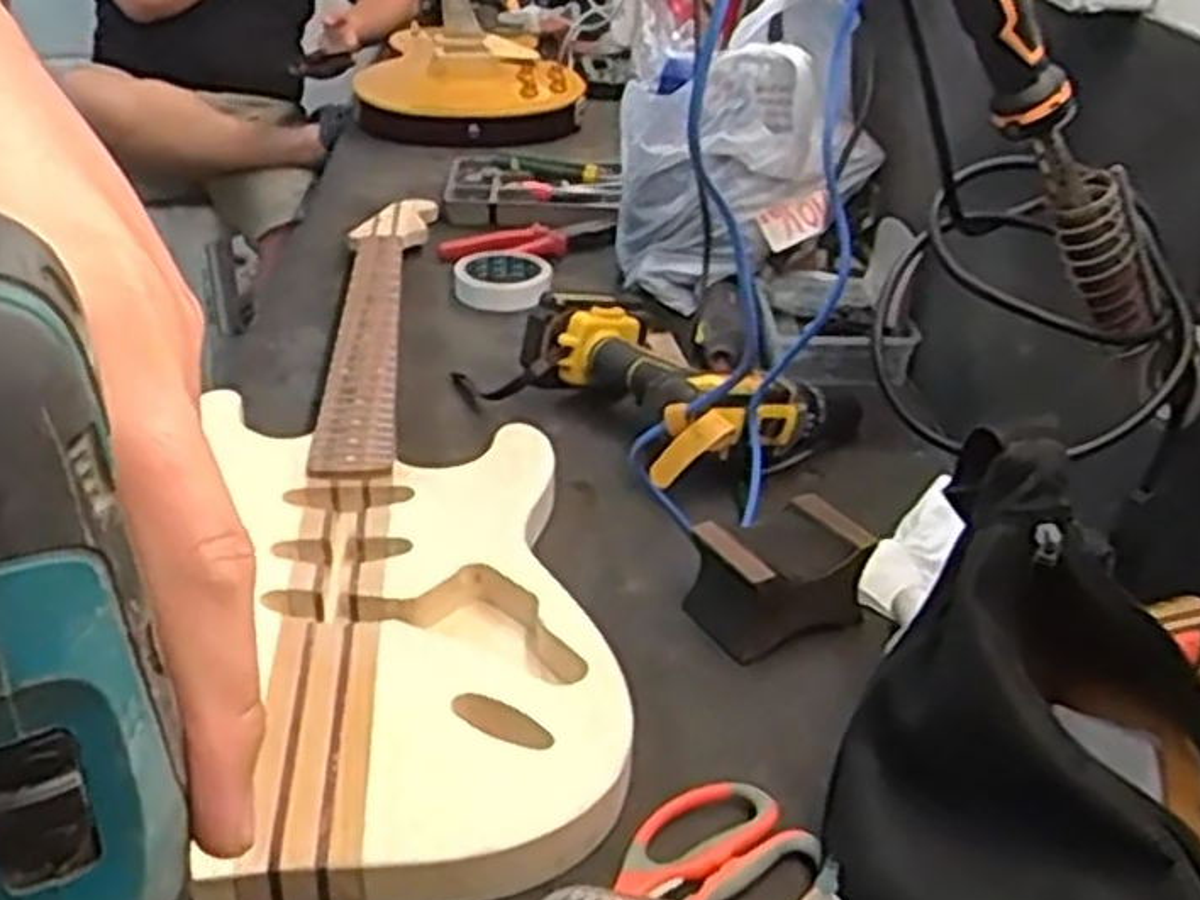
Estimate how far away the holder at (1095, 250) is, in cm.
50.6
